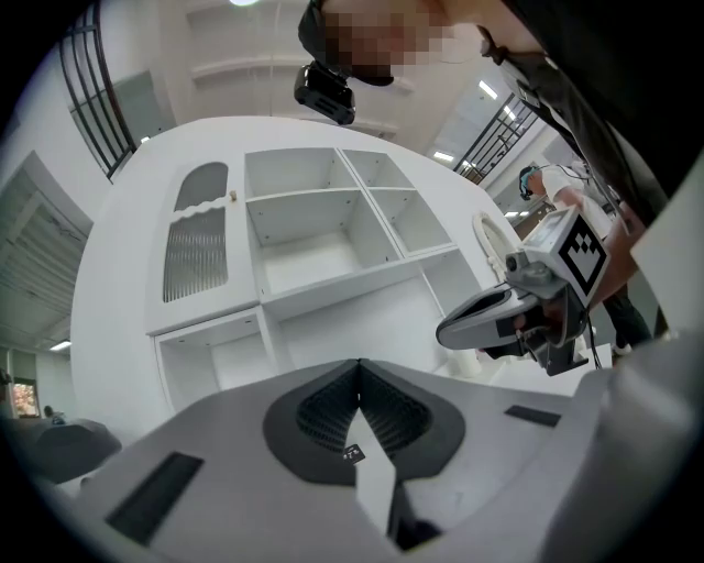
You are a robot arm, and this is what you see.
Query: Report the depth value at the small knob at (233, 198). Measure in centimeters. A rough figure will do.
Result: Approximately 39 cm.
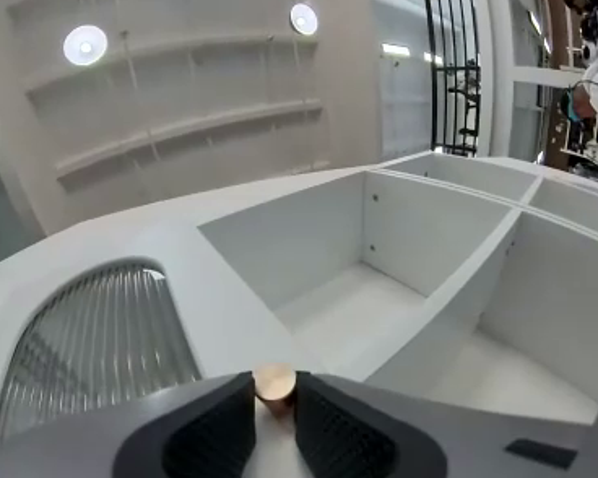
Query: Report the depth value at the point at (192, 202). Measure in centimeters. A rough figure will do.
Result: Approximately 139 cm.
